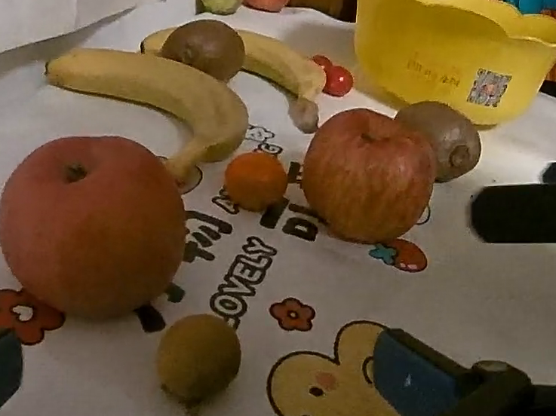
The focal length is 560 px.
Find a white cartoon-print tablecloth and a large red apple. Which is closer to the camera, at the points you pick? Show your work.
White cartoon-print tablecloth: at (532, 301), depth ≈ 24.7 cm
Large red apple: at (91, 227), depth ≈ 17.6 cm
Comparison: 17.6 < 24.7
Closer to the camera: large red apple
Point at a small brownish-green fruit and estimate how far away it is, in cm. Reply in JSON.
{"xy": [198, 358], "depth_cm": 17.0}
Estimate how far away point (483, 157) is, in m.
0.39
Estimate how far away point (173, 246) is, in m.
0.20
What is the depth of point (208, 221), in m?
0.27
